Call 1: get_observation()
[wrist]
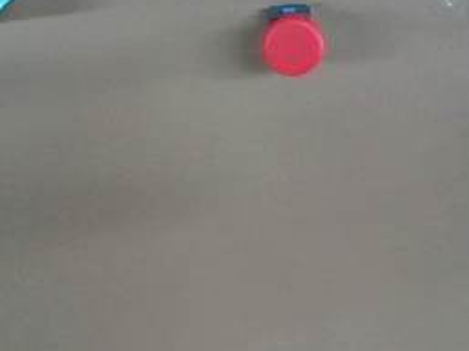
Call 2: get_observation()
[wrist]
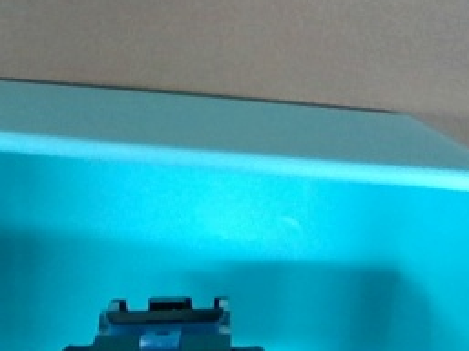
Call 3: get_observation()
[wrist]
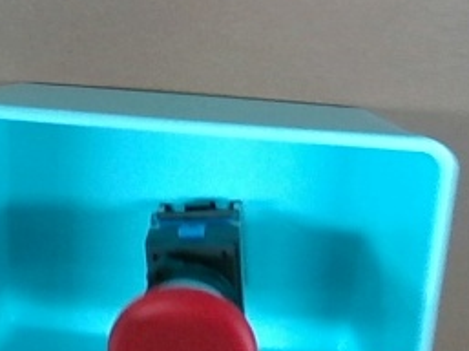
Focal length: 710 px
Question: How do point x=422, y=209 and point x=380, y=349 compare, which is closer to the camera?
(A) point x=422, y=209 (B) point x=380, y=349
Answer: (A)

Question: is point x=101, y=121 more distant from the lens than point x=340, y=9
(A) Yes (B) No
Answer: (B)

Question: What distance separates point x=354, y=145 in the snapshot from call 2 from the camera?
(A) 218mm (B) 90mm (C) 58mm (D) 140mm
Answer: (D)

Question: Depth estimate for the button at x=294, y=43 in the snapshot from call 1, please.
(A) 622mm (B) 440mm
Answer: (B)

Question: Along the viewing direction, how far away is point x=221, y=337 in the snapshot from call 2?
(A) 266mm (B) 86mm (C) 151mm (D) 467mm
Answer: (C)

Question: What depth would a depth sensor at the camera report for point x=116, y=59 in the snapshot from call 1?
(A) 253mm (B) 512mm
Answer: (B)

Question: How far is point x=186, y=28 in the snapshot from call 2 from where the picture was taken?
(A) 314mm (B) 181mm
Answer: (B)

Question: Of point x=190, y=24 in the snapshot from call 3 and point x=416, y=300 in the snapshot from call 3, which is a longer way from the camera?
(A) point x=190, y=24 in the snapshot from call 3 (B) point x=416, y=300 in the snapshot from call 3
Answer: (A)

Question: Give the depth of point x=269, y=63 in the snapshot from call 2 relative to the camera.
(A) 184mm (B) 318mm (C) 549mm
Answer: (A)

